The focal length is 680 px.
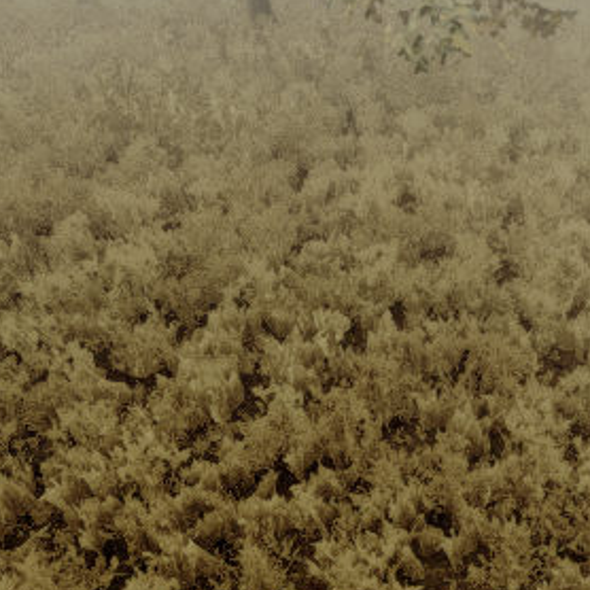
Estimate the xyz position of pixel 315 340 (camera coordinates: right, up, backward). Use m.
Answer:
(0.20, -0.39, -5.53)

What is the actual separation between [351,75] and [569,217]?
421 centimetres

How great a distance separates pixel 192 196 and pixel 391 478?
511 centimetres

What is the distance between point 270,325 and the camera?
625 cm

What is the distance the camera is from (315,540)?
448 cm

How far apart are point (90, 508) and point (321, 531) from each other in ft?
4.96

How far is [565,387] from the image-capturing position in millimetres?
5192

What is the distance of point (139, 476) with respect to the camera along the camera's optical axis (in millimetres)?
4719

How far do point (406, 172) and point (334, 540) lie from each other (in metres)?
4.87

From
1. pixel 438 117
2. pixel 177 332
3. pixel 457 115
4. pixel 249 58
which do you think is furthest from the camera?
pixel 249 58

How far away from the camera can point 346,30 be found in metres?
12.0

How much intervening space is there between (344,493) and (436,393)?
1.28 m

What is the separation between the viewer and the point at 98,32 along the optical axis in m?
14.0

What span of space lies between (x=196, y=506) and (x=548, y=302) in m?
3.25

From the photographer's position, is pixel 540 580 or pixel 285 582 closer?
pixel 540 580

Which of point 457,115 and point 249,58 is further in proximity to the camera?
point 249,58

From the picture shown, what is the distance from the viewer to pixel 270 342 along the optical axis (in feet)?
18.4

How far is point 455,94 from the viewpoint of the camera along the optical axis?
373 inches

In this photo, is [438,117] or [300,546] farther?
[438,117]

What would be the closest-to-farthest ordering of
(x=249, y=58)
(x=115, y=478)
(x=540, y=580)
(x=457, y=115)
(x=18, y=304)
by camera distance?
(x=540, y=580) < (x=115, y=478) < (x=18, y=304) < (x=457, y=115) < (x=249, y=58)

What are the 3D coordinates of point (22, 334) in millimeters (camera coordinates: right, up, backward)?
(-2118, -348, -5887)

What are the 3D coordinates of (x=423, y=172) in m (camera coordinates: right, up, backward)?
(1.38, 1.25, -7.05)

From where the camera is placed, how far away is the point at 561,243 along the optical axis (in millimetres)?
6289
